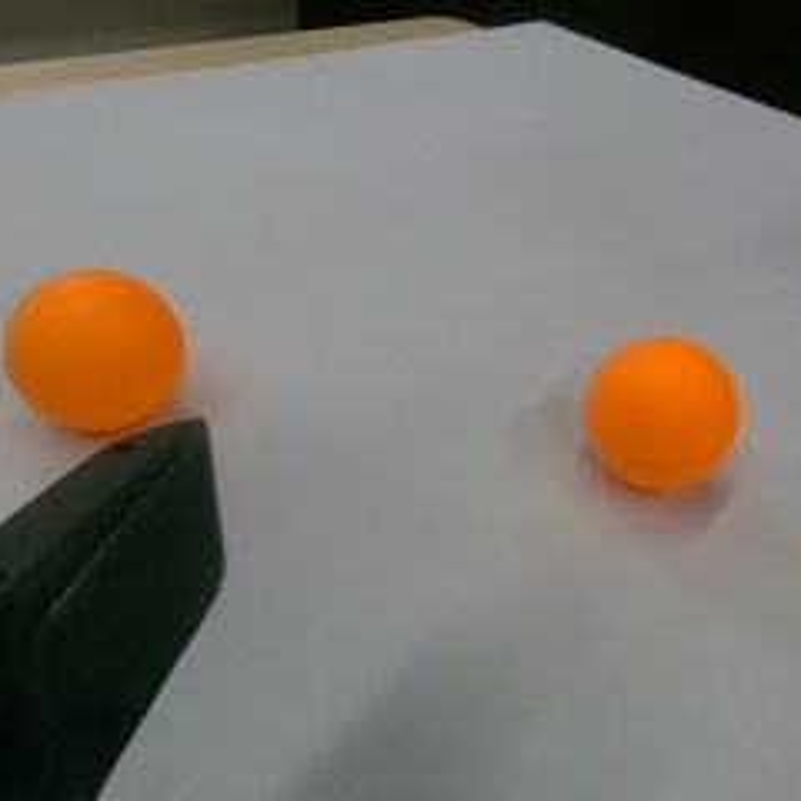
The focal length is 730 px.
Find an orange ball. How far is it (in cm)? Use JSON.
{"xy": [95, 342], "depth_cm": 16.3}
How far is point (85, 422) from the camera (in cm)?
17.0
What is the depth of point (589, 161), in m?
0.364
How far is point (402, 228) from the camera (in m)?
0.283
